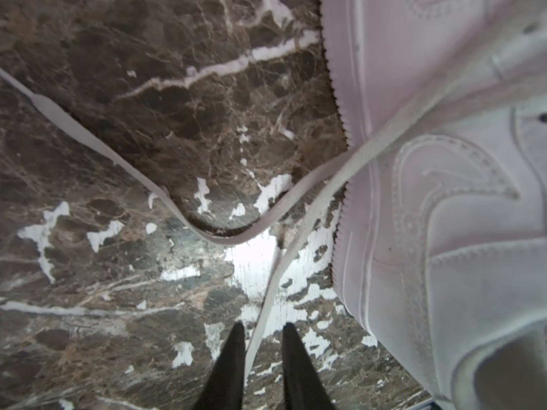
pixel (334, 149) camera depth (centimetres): 15.1
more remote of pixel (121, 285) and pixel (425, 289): pixel (121, 285)
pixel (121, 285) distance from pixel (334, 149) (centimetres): 15.4
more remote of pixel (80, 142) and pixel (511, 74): pixel (80, 142)
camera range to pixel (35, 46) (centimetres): 8.9
